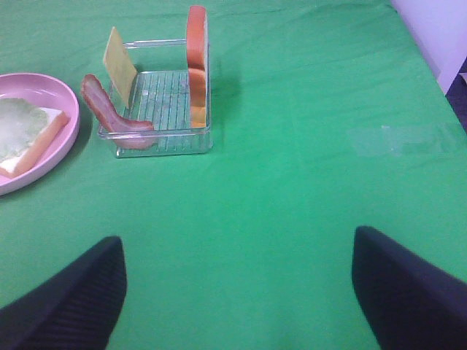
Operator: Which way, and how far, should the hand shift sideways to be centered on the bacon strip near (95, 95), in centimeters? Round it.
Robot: 15 left
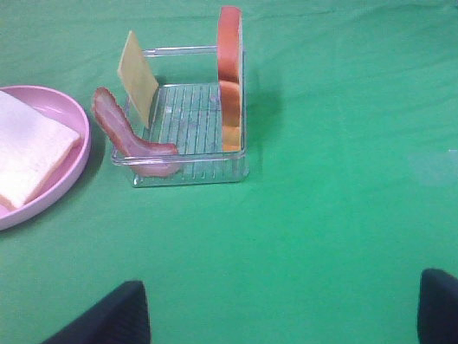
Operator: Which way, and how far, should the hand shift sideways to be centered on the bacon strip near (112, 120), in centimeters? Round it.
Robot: 16 left
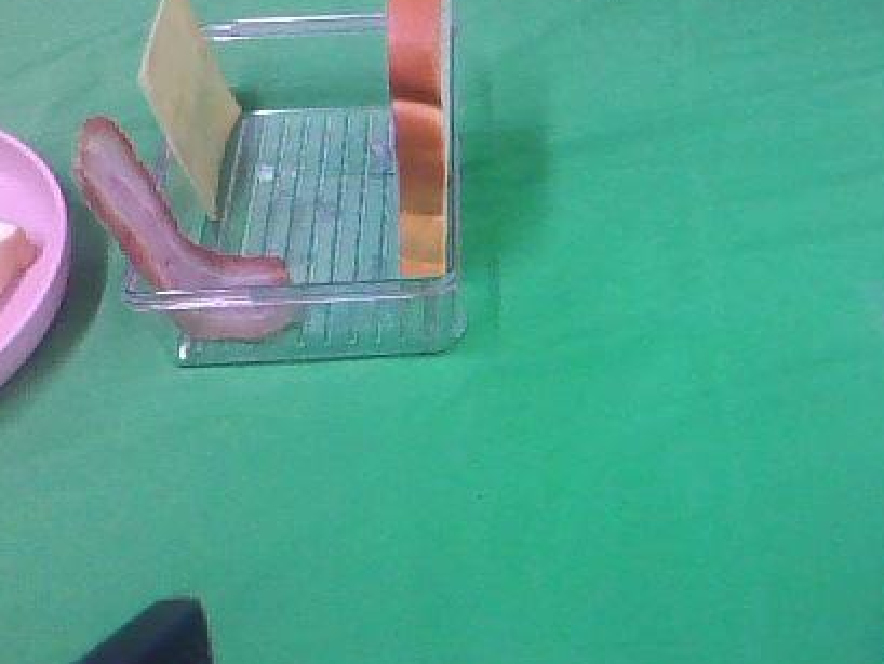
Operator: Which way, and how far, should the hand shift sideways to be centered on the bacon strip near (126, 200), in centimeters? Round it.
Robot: 15 left
